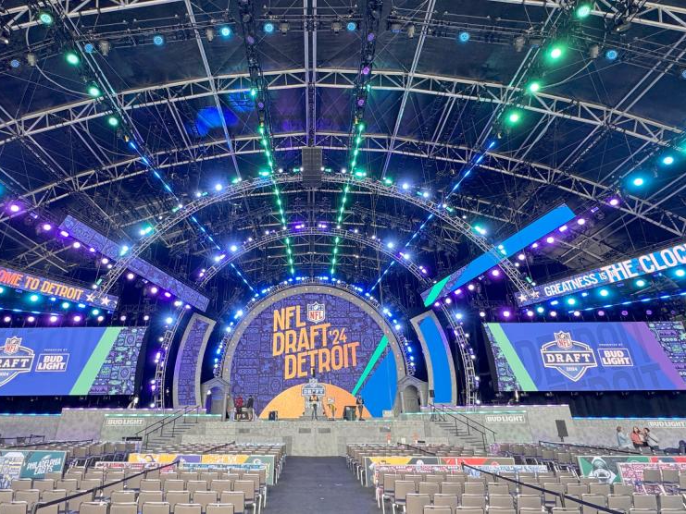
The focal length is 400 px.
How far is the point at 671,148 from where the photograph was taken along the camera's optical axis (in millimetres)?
13581

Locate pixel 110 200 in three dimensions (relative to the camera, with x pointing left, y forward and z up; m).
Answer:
(11.59, 19.01, 2.83)

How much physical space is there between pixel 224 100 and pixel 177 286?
10.1 meters

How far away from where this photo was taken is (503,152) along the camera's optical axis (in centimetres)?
1809

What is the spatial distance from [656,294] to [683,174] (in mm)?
8134

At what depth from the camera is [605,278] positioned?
16568mm

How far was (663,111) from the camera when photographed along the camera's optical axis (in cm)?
1441

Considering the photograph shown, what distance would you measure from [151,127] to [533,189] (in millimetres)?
17000

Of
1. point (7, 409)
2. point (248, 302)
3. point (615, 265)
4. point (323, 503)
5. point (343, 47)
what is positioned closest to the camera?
point (323, 503)

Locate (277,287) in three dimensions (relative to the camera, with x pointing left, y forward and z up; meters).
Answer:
(5.00, 29.55, -2.34)

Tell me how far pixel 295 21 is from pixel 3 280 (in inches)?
586

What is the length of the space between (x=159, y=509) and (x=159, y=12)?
1341cm

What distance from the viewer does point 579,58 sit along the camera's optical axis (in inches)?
533

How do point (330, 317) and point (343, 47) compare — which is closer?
point (343, 47)

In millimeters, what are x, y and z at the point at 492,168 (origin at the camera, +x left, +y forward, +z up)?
(-6479, 17913, 3872)

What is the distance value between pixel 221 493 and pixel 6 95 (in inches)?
576

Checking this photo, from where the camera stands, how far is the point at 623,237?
2161 cm

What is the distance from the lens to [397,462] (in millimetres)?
10541

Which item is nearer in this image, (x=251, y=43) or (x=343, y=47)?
(x=251, y=43)

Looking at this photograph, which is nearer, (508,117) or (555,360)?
(508,117)

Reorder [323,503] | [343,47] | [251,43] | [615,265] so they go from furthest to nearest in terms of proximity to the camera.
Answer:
[615,265] > [343,47] > [251,43] > [323,503]

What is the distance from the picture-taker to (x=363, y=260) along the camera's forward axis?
30486mm

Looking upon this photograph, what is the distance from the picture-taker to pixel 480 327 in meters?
23.5
